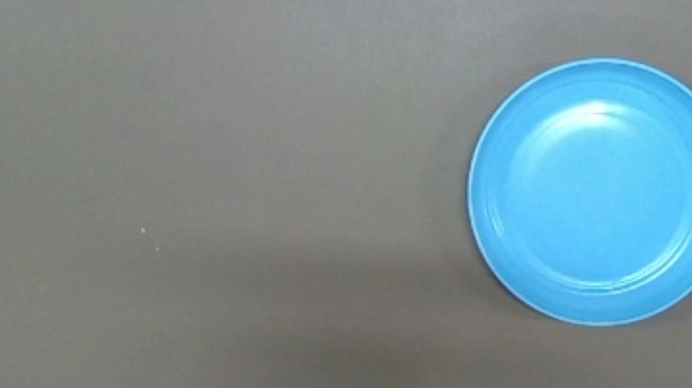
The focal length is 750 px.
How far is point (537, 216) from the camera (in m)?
0.566
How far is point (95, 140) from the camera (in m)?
0.574
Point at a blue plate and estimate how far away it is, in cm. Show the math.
Position in the image: (603, 163)
Endpoints: (602, 59), (602, 324)
Size in pixels = 324 - 59 = 265 px
Physical size ≈ 19.7 cm
Depth = focal length * physical size / size in pixels = 750 * 19.7 / 265 = 55.8 cm
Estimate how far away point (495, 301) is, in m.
0.579
